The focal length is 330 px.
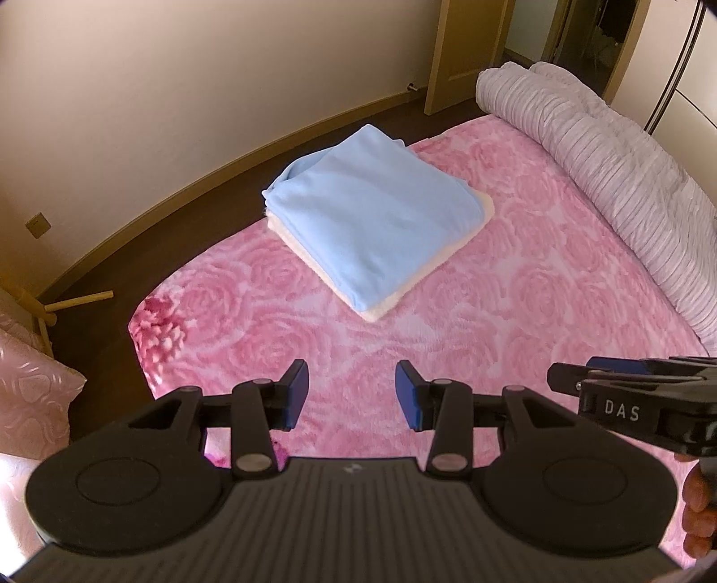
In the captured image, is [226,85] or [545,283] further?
[226,85]

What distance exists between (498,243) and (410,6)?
137.9 cm

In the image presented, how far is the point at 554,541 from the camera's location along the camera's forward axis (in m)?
0.04

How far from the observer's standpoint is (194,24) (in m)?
0.74

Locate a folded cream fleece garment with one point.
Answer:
[487,202]

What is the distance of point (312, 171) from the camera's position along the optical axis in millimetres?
449

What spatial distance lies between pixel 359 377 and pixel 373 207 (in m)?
0.23

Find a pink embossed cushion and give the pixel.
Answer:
(31, 403)

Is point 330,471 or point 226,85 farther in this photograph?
point 226,85

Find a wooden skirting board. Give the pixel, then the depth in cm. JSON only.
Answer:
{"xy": [188, 188], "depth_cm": 125.3}

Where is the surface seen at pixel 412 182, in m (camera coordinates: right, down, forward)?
(0.087, -0.163, 0.477)

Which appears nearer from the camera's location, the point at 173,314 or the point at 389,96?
the point at 173,314

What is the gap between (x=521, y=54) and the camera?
2.30m

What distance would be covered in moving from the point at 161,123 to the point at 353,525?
1311 millimetres

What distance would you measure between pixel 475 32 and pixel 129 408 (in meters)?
2.33

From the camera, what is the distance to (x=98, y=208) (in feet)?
3.28

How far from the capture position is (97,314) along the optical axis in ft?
3.47

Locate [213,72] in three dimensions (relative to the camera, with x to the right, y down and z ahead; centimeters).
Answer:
(-50.1, -78.3, 93.3)

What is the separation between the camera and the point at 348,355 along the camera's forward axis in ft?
1.45

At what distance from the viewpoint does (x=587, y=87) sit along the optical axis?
791 mm
